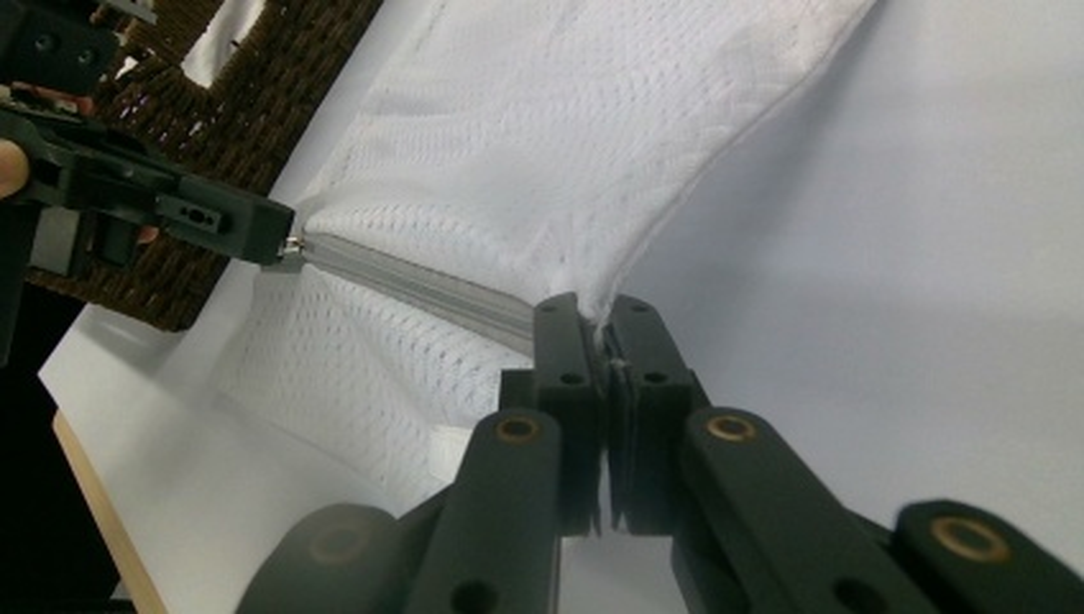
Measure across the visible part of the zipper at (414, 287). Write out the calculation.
Physical size ≈ 1.5 cm
Edge pixels: (408, 304), (424, 266)
Size in the image = √((424 - 408)² + (304 - 266)²) = 41 px
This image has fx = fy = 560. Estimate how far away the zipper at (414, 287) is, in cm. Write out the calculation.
Distance = focal length · physical size / size in the image = 560 · 1.5 / 41 = 20.5 cm
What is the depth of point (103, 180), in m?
0.187
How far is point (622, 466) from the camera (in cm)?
8.2
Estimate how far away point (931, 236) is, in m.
0.125
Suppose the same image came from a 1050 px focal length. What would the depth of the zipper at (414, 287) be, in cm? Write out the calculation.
Distance = focal length · physical size / size in the image = 1050 · 1.5 / 41 = 38.4 cm
